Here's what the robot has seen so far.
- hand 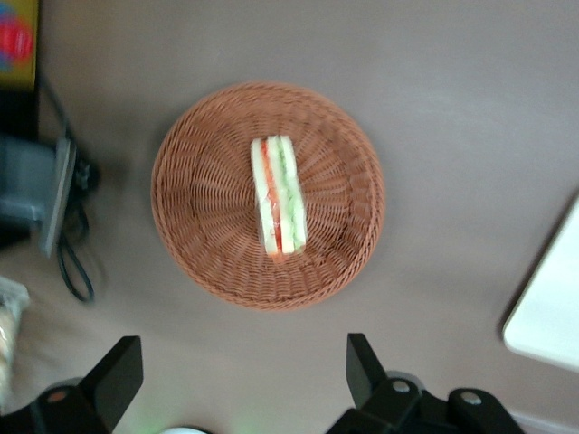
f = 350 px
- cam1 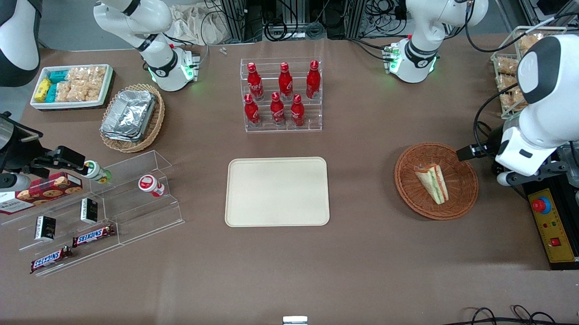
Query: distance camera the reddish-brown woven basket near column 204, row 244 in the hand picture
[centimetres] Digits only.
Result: 49.8
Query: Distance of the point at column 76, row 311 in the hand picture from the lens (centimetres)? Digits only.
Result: 57.5
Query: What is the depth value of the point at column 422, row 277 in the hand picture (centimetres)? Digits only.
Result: 51.0
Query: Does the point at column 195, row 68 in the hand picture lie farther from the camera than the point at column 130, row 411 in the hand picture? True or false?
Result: False.
